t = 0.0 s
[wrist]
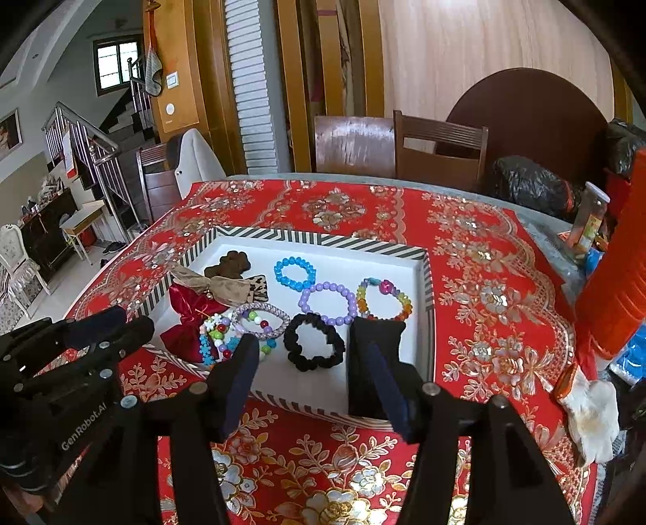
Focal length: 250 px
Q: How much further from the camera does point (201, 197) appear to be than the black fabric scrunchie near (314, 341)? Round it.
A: About 0.35 metres.
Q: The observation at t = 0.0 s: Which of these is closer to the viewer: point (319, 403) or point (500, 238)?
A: The nearer one is point (319, 403).
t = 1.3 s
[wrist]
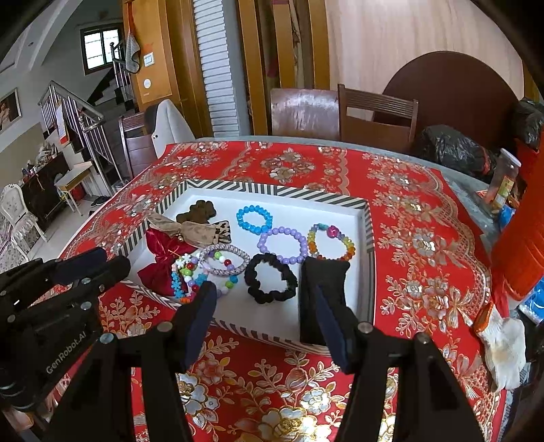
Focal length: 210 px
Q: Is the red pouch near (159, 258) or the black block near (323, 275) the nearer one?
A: That's the black block.
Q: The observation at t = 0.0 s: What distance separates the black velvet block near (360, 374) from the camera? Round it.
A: About 0.20 metres.
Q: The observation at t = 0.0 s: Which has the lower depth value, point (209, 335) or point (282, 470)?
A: Point (282, 470).
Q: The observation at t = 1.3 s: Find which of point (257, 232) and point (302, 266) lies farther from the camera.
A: Point (257, 232) sits farther back.
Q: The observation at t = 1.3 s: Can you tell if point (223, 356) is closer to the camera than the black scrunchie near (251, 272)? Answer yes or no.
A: yes
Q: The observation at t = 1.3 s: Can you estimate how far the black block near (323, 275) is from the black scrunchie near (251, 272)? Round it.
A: It comes to 0.08 metres.
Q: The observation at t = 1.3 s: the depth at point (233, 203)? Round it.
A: About 0.36 metres from the camera.
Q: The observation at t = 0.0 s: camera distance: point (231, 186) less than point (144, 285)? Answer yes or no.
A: no
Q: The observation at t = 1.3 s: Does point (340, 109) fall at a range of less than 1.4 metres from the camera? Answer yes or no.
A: yes
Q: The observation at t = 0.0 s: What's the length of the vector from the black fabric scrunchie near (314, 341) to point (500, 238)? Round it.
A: Close to 0.41 metres.
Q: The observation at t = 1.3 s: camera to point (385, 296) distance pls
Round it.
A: Around 0.21 metres.
